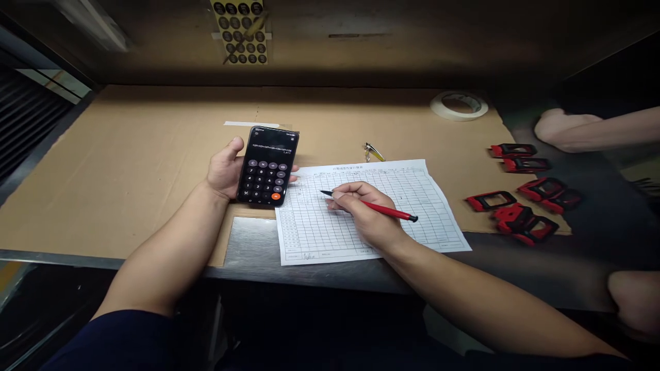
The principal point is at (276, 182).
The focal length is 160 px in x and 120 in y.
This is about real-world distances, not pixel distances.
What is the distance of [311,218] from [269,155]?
15.4 centimetres

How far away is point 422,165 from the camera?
0.31 m

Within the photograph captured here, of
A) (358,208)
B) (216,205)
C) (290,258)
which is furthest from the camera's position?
(216,205)

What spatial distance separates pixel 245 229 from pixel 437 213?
0.33 meters

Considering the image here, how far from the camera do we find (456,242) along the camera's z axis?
0.856 ft

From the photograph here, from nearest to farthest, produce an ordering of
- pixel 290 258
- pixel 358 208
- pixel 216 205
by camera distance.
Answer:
pixel 358 208, pixel 290 258, pixel 216 205

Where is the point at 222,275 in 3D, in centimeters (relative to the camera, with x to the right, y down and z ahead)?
(-8.4, 19.3, 25.5)

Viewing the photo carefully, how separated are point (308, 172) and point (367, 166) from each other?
11.5 cm

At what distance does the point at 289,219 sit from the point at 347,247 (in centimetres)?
10.3

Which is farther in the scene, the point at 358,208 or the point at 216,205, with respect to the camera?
the point at 216,205

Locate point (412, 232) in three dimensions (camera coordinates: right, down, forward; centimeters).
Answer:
(22.0, 10.9, 26.2)

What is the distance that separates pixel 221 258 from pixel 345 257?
0.635 feet

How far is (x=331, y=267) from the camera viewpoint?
253mm

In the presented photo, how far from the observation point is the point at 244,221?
0.29 metres

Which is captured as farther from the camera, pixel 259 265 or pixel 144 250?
pixel 259 265

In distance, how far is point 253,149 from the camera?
0.840ft

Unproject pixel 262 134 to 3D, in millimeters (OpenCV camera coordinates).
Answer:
(-21, -98, 255)

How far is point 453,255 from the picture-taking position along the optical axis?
257 mm

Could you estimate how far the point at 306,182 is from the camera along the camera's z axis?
0.31 metres

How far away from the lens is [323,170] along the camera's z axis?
0.32 metres

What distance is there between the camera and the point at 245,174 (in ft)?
0.85

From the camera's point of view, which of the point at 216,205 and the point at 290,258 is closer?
the point at 290,258

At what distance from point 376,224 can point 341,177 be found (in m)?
0.14
